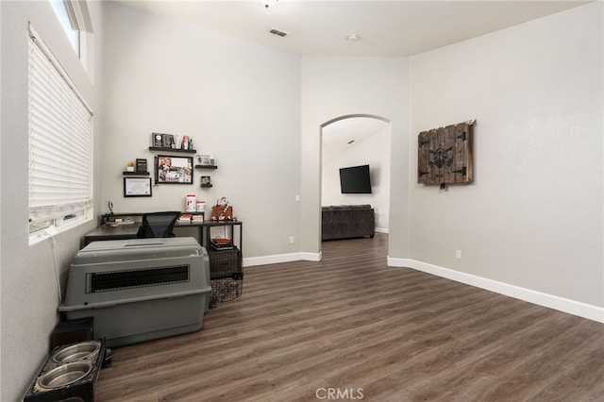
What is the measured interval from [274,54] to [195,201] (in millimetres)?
2704

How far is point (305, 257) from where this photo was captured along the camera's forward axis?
5262 millimetres

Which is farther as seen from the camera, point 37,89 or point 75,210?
point 75,210

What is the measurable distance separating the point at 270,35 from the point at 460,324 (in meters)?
4.37

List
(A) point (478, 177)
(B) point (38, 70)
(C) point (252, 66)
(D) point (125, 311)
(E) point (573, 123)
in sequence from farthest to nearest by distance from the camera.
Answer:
(C) point (252, 66) → (A) point (478, 177) → (E) point (573, 123) → (D) point (125, 311) → (B) point (38, 70)

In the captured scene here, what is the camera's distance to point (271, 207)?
501 cm

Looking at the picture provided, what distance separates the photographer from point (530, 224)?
342 centimetres

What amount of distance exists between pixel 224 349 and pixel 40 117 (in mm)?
1934

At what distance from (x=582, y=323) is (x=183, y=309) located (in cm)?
358

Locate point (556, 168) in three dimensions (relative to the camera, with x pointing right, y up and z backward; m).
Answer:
(2.68, 0.34, -3.21)

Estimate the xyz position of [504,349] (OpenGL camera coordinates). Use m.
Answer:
(1.54, -1.13, -2.32)

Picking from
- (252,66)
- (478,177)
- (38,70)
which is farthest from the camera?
(252,66)

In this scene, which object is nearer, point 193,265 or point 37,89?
point 37,89

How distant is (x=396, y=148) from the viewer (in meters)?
4.90

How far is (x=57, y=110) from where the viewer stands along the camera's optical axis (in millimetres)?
2102

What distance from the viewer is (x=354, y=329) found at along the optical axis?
8.61 feet

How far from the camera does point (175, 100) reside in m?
4.23

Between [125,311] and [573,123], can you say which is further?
[573,123]

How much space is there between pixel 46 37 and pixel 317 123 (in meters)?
3.83

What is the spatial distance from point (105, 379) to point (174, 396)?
0.51 m

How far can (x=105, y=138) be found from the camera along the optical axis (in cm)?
384

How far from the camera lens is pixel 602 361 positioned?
217cm

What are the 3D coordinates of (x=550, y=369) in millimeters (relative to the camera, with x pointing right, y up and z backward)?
(1688, -1143, -2068)
